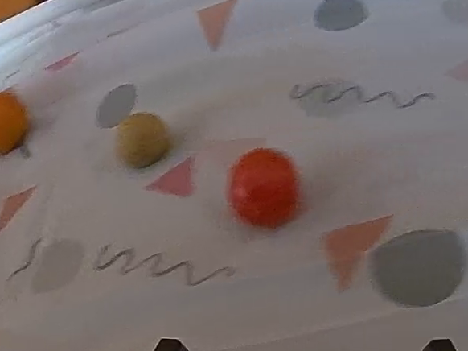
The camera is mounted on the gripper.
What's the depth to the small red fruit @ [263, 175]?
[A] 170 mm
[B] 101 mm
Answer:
[A]
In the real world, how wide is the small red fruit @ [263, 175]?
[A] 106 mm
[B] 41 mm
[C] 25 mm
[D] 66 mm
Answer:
[C]
